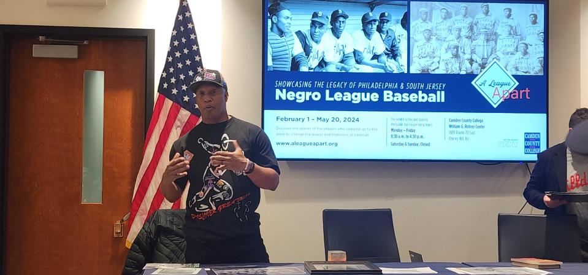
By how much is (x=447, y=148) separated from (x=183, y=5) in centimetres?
225

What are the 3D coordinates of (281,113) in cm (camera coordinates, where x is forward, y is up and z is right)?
(419, 18, -10)

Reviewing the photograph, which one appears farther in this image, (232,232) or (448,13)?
(448,13)

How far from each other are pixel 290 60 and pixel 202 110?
57.3 inches

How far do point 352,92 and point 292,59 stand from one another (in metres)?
0.52

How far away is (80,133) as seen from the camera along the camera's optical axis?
433 centimetres

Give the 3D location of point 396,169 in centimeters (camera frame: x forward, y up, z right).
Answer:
(436, -24, 79)

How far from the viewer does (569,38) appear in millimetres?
4469

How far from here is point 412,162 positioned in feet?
14.3

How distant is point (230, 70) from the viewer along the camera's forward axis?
421 centimetres

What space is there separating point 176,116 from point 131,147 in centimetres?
53

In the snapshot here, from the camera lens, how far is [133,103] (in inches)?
171

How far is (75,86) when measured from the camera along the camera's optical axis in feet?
14.2

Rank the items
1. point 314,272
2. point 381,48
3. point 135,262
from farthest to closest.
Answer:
point 381,48 → point 135,262 → point 314,272

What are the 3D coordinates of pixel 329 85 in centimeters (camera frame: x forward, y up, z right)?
(422, 39, 27)

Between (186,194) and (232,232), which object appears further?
(186,194)

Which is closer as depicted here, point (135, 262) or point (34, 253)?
point (135, 262)

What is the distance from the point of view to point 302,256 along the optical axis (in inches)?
168

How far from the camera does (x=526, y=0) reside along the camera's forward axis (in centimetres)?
439

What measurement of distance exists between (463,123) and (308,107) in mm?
1198

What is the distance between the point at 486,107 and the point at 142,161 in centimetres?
264

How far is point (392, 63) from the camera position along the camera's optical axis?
169 inches

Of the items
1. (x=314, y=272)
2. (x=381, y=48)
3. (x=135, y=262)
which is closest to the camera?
(x=314, y=272)
